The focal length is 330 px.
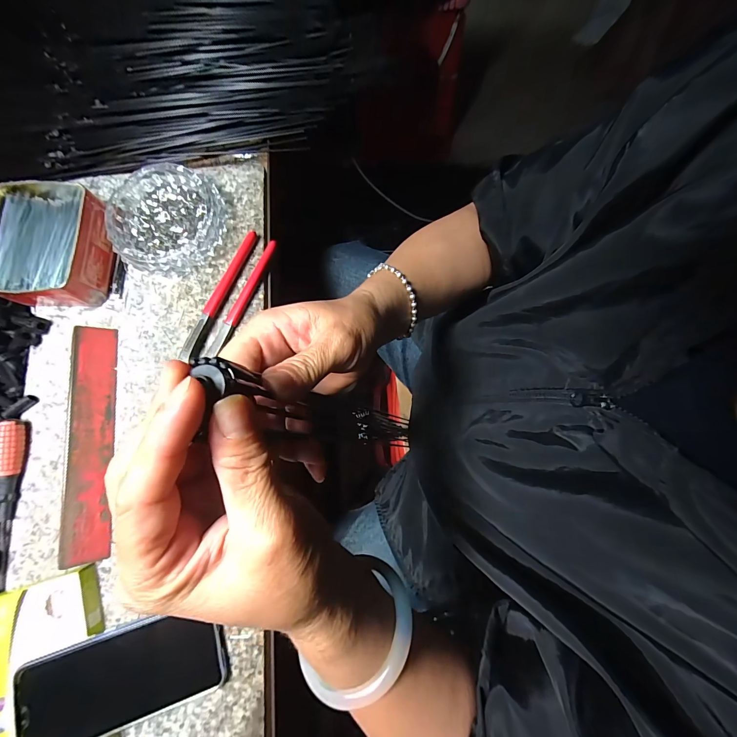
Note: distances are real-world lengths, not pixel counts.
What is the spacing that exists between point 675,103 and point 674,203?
5.2 centimetres

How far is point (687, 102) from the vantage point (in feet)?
0.556

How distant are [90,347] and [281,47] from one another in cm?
42.5

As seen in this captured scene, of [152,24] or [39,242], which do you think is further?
[152,24]

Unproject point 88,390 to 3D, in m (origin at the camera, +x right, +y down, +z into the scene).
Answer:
(-0.286, 0.022, 0.336)

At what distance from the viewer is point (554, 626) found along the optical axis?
181mm

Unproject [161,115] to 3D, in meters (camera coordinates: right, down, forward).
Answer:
(-0.255, -0.313, 0.407)

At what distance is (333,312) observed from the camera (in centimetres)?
19.0

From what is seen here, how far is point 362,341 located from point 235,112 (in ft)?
1.349

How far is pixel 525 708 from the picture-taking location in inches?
7.47

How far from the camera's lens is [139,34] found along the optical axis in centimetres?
40.8

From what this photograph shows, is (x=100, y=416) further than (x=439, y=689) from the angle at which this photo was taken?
Yes

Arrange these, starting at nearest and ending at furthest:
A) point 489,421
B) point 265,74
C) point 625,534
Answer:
point 625,534
point 489,421
point 265,74

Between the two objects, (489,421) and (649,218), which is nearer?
(649,218)

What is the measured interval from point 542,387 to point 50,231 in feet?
1.682

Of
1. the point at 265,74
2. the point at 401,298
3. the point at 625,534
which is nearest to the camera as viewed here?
the point at 625,534

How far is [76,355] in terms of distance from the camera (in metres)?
0.338

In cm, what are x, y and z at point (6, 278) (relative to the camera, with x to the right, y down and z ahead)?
(-38.0, -9.4, 34.5)

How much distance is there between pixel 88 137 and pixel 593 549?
0.644 m

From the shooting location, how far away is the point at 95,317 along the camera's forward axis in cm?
37.0

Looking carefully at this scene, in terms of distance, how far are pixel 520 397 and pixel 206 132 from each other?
47.8 centimetres

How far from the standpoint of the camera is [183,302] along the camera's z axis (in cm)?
37.0

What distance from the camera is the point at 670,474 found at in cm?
15.5
